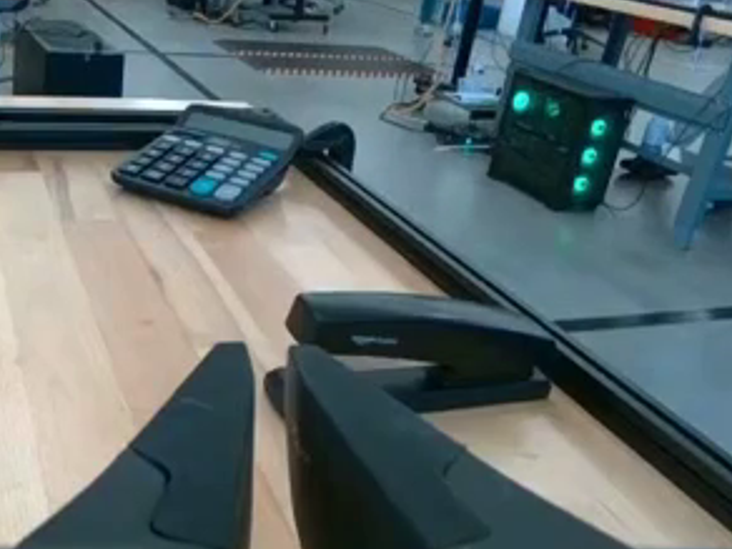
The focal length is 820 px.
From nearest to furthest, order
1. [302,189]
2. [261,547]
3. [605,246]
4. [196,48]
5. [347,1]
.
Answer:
[261,547], [302,189], [605,246], [196,48], [347,1]

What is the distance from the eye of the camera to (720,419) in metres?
2.247

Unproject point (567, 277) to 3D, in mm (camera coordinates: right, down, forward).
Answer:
(650, 6, 2920)

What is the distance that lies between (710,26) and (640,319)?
1.047 m

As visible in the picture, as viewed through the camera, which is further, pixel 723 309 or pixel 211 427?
pixel 723 309

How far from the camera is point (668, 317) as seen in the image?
2765mm

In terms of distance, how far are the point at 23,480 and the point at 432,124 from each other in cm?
415.9

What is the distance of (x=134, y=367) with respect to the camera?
40.7 cm

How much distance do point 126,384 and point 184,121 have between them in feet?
1.293

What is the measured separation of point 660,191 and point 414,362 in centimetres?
384.5

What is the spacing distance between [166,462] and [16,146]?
0.692 m

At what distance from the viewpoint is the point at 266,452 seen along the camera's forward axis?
1.216 feet

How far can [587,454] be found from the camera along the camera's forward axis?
0.425 metres

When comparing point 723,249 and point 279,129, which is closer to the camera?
point 279,129

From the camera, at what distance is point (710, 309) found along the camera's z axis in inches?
113.83

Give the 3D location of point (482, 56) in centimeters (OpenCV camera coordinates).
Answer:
(62.5, -123.2, 476.5)

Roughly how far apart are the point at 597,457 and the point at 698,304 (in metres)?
2.666

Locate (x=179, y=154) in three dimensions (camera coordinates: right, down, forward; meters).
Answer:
(-0.160, -0.102, 0.674)

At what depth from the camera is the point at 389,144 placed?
403.5 centimetres

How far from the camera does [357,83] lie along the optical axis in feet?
15.231

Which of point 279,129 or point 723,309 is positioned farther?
point 723,309

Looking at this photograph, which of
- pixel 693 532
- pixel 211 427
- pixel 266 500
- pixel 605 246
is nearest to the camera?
pixel 211 427

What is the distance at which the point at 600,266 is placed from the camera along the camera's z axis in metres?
3.070
